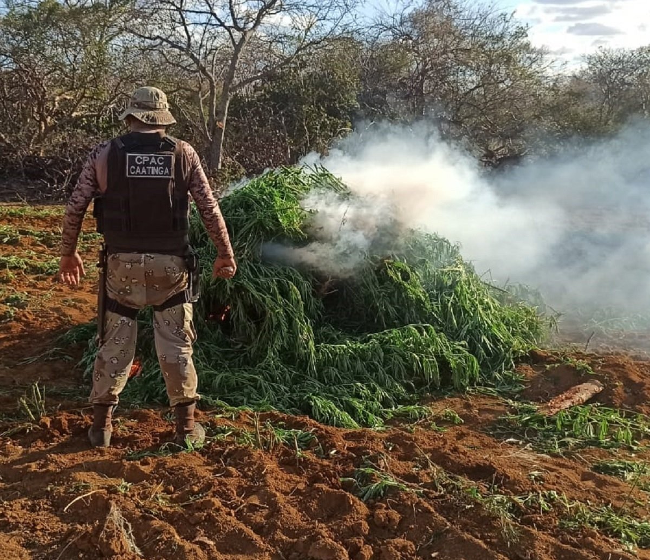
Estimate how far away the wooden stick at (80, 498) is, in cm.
305.9
